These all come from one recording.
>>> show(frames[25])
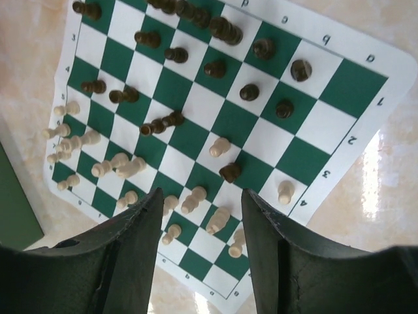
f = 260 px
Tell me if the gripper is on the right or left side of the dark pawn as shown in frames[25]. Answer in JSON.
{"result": "right"}
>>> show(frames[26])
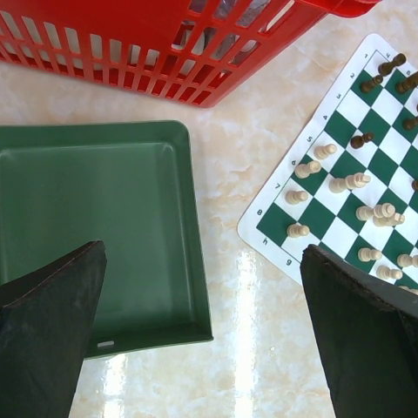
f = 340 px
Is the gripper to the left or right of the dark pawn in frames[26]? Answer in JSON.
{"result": "left"}
